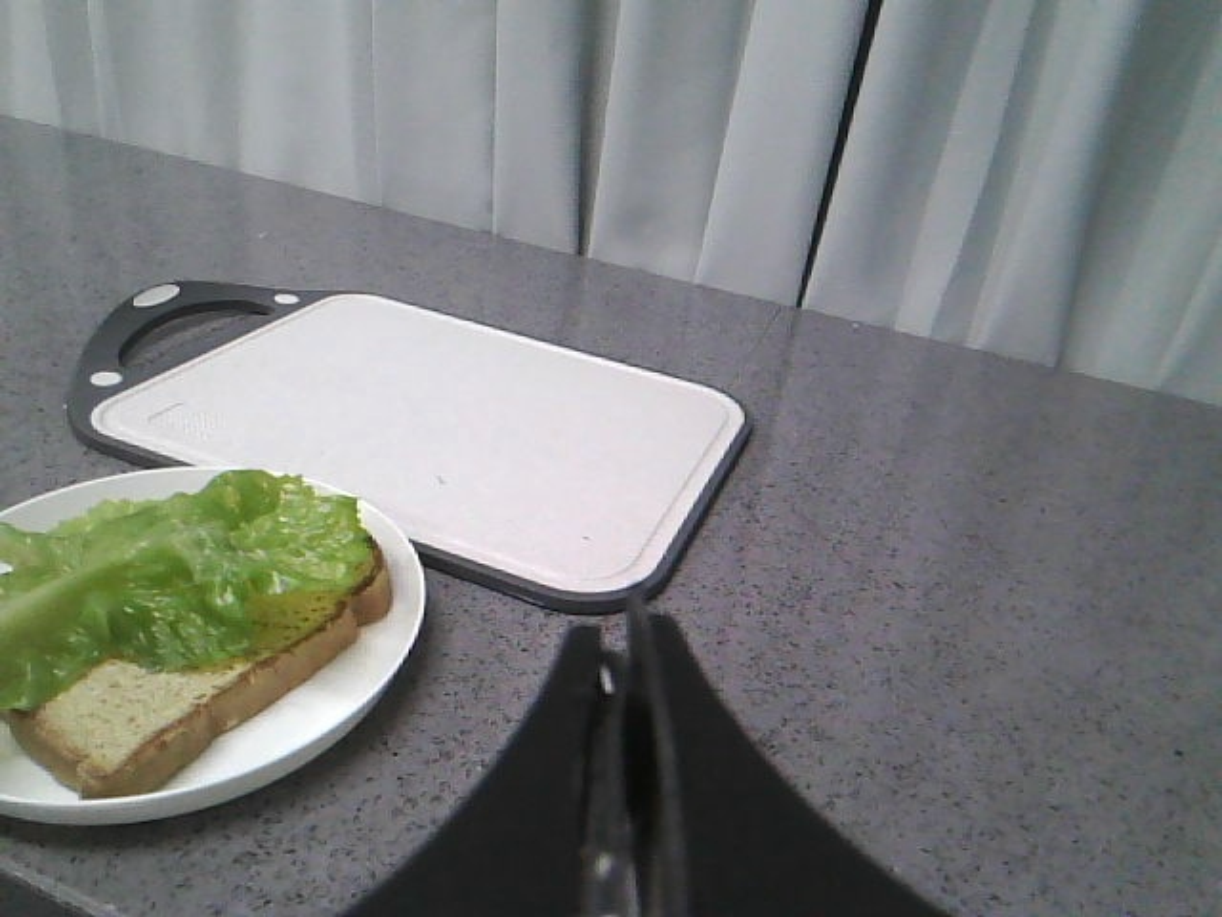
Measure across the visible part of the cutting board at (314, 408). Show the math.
Actual span ~ 36.1 cm
Edges: (88, 345), (701, 517)
Span in pixels = sqrt((701 - 88)**2 + (517 - 345)**2) = 637 px
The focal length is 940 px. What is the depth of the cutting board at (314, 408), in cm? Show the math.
Distance = focal length * actual span / span in pixels = 940 * 36.1 / 637 = 53.3 cm
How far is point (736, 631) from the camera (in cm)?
40.7
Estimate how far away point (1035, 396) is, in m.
0.684
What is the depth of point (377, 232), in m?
0.819
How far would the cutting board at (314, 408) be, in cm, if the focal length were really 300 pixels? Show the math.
Distance = focal length * actual span / span in pixels = 300 * 36.1 / 637 = 17.0 cm
